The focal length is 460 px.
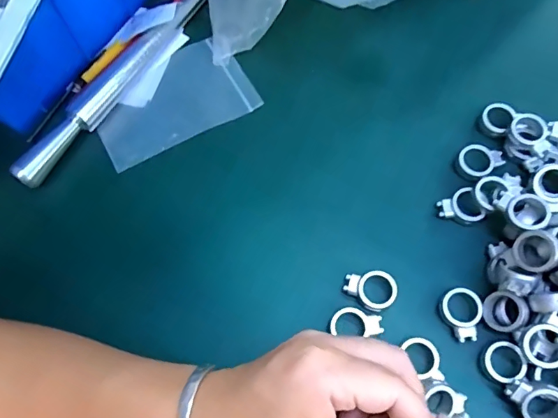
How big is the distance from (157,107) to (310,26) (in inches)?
5.42

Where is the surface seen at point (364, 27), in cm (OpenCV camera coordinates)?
(6.9, -14.5, 37.6)

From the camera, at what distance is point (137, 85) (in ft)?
1.22

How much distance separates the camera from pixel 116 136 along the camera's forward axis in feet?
1.20

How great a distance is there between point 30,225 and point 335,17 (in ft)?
0.99

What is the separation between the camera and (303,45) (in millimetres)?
374

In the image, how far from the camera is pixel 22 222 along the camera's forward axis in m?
0.38

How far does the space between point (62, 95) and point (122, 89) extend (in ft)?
0.16

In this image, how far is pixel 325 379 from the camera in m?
0.20

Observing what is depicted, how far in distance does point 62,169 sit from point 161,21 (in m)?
0.14

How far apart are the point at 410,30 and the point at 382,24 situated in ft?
0.08

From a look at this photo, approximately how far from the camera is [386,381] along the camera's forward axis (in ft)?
0.67

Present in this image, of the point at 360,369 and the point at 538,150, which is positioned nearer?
the point at 360,369

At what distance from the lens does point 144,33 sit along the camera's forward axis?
14.62 inches

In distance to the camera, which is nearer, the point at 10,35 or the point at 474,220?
the point at 10,35

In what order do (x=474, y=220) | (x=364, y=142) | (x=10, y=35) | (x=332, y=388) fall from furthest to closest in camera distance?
(x=364, y=142) → (x=474, y=220) → (x=10, y=35) → (x=332, y=388)

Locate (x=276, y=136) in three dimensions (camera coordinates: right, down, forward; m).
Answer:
(-0.002, -0.057, 0.366)

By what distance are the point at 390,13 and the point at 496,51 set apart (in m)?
0.10

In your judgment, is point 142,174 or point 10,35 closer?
point 10,35

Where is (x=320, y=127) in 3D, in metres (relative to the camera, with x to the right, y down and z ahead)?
(0.033, -0.064, 0.368)

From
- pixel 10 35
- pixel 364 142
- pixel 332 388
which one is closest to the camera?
pixel 332 388

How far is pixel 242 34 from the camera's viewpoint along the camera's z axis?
380mm

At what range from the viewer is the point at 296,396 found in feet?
0.66
